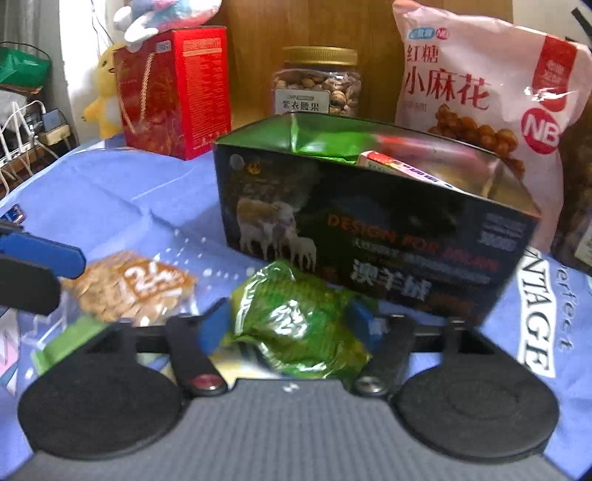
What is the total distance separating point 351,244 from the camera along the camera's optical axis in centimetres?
15.7

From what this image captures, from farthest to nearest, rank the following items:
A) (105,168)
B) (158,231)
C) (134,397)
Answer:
(105,168) → (158,231) → (134,397)

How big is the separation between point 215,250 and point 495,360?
0.187m

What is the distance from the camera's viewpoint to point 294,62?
0.259m

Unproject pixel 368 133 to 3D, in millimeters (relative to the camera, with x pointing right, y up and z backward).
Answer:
(72, 95, -232)

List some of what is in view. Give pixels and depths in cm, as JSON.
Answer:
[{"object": "blue cloth", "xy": [111, 192], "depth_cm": 29.1}, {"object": "red gift box", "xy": [174, 92], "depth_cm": 31.6}, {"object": "dark open box", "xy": [370, 236], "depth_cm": 14.8}, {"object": "green snack packet", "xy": [296, 318], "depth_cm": 14.6}, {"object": "nut jar", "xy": [318, 85], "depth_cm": 25.9}, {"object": "pink snack bag", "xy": [481, 92], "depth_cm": 18.0}]

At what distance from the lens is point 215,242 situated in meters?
0.208

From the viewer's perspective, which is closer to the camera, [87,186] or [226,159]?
[226,159]

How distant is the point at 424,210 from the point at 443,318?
7.7cm

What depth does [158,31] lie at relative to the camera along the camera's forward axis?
0.265m

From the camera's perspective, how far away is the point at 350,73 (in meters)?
0.261

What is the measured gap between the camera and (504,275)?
119mm

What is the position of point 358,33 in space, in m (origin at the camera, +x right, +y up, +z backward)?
(0.088, 0.262, -0.272)

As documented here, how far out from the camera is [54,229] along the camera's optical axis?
9.13 inches

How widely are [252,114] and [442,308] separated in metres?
0.404

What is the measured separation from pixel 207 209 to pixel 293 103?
148 mm

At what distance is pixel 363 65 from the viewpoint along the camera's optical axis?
0.296 meters

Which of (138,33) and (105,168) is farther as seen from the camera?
(105,168)
